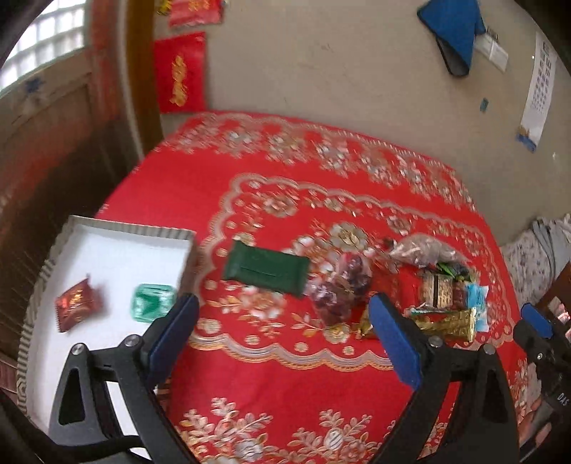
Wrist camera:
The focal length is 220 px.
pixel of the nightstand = Can't see any nightstand
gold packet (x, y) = (446, 323)
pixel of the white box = (118, 256)
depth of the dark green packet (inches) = 10
